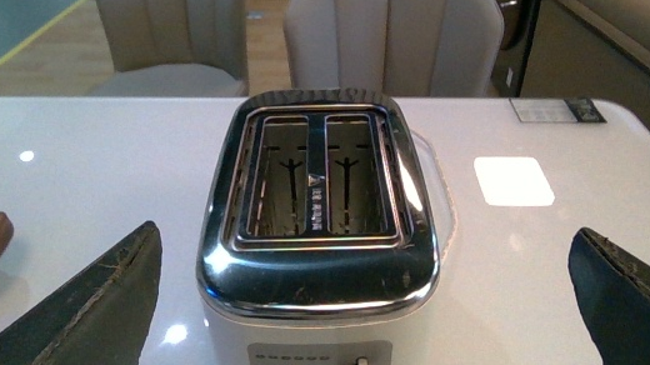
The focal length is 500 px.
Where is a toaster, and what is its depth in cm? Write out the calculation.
Position in the image: (319, 263)
Endpoints: (198, 257), (438, 257)
Span in pixels = 438 - 198 = 240 px
Actual span ≈ 14.6 cm
Distance from the camera = focal length * actual span / span in pixels = 500 * 14.6 / 240 = 30.4 cm
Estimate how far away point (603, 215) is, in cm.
60.4
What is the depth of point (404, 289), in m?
0.282
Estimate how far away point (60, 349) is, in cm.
6.7
